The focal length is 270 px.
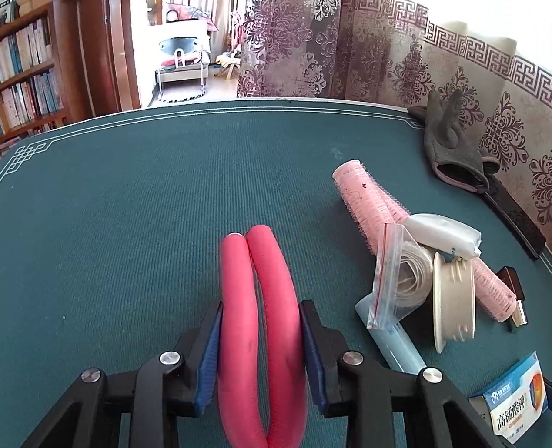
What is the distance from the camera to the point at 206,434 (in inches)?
4.04

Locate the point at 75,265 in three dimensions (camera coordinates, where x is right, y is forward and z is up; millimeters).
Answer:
(-150, 159, -29)

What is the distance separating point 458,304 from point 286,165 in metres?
0.197

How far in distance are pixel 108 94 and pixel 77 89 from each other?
0.172m

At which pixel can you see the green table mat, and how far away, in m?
(105, 237), 0.180 m

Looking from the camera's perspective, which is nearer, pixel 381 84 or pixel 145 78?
pixel 381 84

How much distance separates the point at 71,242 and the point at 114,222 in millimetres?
42

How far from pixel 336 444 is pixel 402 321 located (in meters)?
0.091

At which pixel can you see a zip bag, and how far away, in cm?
(393, 276), 13.7 cm

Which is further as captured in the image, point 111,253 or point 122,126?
point 122,126

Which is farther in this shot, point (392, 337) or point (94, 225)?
point (94, 225)

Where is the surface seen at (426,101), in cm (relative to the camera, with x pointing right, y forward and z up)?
(32.9, 47.5, 26.9)

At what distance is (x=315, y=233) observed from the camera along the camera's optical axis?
0.669 feet

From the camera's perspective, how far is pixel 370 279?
18.0cm

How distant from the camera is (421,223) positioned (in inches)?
6.16

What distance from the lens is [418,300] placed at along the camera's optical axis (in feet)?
0.426

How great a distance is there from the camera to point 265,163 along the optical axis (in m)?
0.259

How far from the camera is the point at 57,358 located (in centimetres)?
11.0

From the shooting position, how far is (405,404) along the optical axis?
0.062 m

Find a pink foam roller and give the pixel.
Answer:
(258, 324)
